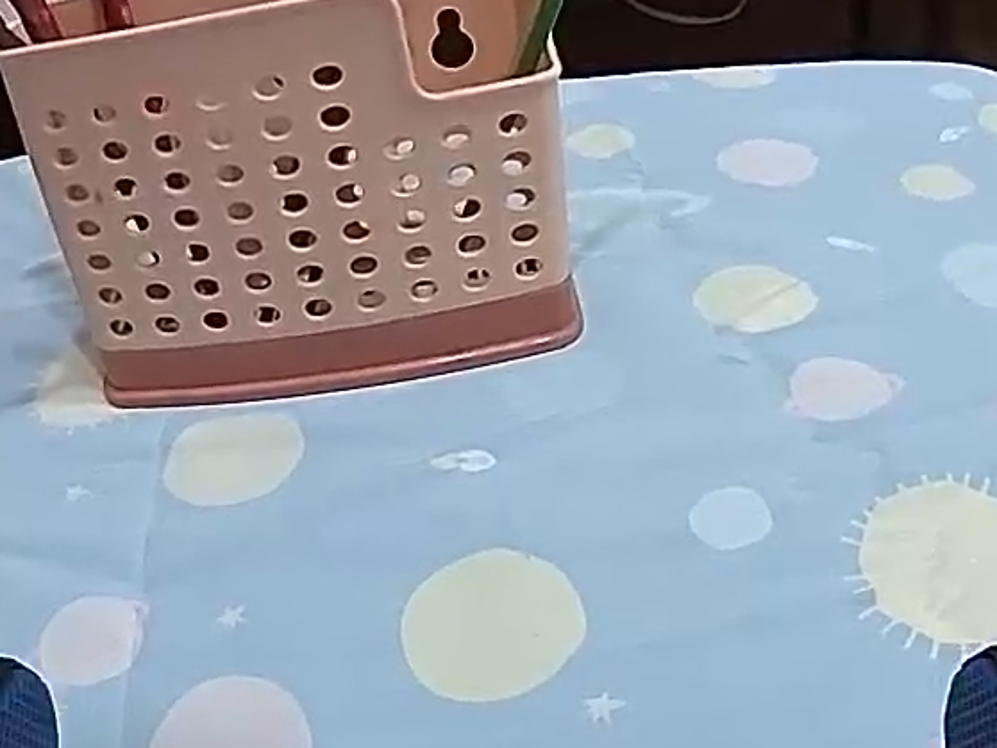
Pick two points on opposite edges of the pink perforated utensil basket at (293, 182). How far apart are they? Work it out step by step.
Physical span ≈ 18.0 cm
Opposite edges: (51, 216), (560, 129)
Span in pixels = sqrt((560 - 51)^2 + (216 - 129)^2) = 516 px
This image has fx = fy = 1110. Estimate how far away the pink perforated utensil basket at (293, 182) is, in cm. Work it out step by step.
Depth = focal length * physical span / span in pixels = 1110 * 18.0 / 516 = 38.7 cm
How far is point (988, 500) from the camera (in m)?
0.324
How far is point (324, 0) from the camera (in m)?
0.322
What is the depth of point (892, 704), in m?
0.273
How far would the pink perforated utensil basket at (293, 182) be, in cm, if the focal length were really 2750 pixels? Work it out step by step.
Depth = focal length * physical span / span in pixels = 2750 * 18.0 / 516 = 95.9 cm
